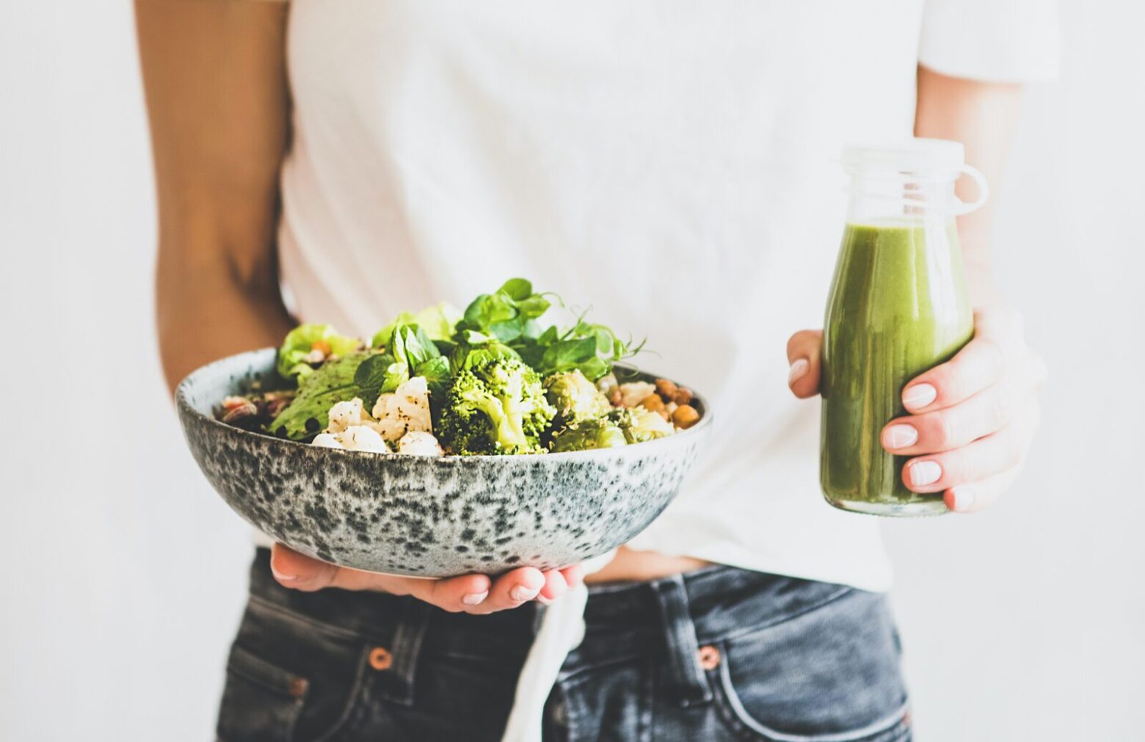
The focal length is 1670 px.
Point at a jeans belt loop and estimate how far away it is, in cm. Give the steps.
Position in the image: (681, 643)
Opposite edges: (668, 577), (694, 703)
Span in pixels = √((694 − 668)² + (703 − 577)²) = 129 px
Actual span ≈ 6.5 cm
Distance = focal length × actual span ÷ span in pixels = 1670 × 6.5 ÷ 129 = 84.1 cm
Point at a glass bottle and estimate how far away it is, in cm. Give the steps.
Position in the image: (889, 314)
Opposite edges: (858, 510), (920, 139)
Span in pixels = √((920 − 858)² + (510 − 139)²) = 376 px
Actual span ≈ 16.8 cm
Distance = focal length × actual span ÷ span in pixels = 1670 × 16.8 ÷ 376 = 74.6 cm
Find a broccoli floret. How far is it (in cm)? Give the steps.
Position in the image: (495, 404)
Opposite edges: (481, 345), (505, 453)
Span in pixels = √((505 − 481)² + (453 − 345)²) = 111 px
Actual span ≈ 4.4 cm
Distance = focal length × actual span ÷ span in pixels = 1670 × 4.4 ÷ 111 = 66.2 cm
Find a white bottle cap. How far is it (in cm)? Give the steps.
Position in the image: (916, 165)
Opposite edges: (842, 150), (985, 179)
Span in pixels = √((985 − 842)² + (179 − 150)²) = 146 px
Actual span ≈ 6.3 cm
Distance = focal length × actual span ÷ span in pixels = 1670 × 6.3 ÷ 146 = 72.1 cm
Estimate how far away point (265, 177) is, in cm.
93.9
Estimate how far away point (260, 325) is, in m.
0.947
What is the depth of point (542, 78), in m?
0.846
